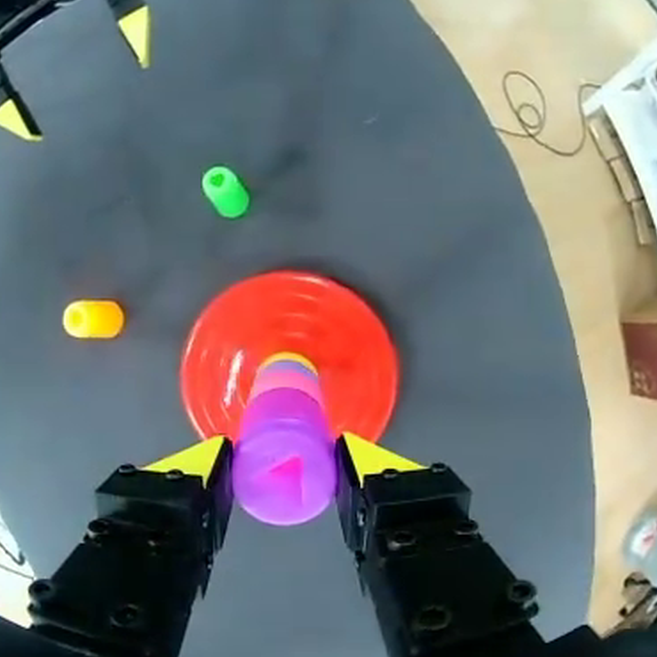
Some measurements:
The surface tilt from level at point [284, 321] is 3 degrees.
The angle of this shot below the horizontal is 87 degrees.
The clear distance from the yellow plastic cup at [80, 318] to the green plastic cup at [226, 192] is 12 cm.
